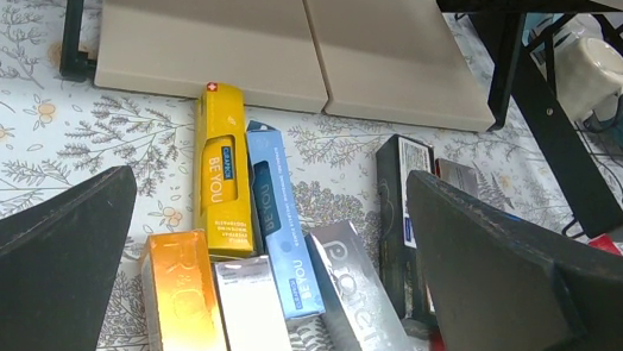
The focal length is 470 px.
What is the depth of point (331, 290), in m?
0.360
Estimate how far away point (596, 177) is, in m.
0.512
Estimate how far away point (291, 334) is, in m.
0.363
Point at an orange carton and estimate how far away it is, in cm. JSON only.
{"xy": [186, 333], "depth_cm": 29.1}
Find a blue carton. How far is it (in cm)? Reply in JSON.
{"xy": [274, 202], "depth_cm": 38.0}
